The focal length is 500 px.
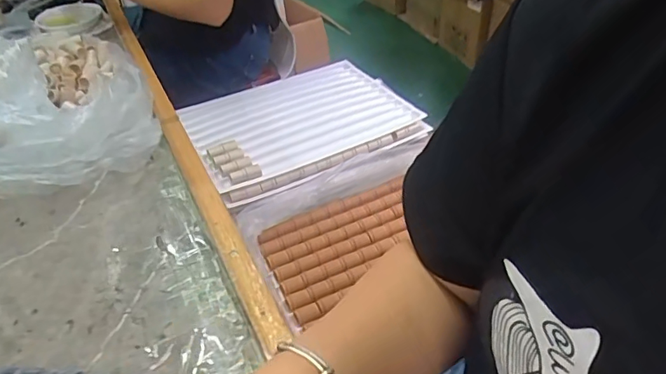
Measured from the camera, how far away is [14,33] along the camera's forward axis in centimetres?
99.1

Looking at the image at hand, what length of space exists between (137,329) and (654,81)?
459 mm

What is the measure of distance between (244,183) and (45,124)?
1.239ft

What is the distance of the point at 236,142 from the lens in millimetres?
987

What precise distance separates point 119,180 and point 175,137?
0.341 ft

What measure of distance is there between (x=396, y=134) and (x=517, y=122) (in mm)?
785

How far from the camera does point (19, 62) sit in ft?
2.003

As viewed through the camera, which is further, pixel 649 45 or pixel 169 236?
pixel 169 236

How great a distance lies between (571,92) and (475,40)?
2306 millimetres

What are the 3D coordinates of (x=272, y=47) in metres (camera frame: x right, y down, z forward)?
(-0.157, -0.364, 1.311)

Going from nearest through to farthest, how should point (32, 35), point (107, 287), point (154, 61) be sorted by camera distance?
point (107, 287), point (32, 35), point (154, 61)

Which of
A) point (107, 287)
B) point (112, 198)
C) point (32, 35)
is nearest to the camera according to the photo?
point (107, 287)

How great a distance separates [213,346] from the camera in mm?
464

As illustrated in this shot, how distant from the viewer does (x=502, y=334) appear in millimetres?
272

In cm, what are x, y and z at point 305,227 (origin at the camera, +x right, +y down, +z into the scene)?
(-4.8, 7.1, 87.5)

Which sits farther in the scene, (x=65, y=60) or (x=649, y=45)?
(x=65, y=60)

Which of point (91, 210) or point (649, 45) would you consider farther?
point (91, 210)

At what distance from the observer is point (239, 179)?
0.900 metres

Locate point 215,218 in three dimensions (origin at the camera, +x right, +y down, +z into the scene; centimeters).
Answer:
(-13.4, 3.6, 56.6)

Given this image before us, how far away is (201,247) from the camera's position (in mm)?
565

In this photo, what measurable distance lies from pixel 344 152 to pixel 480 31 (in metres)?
1.622

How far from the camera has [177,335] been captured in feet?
1.563

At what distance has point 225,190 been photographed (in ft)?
2.923
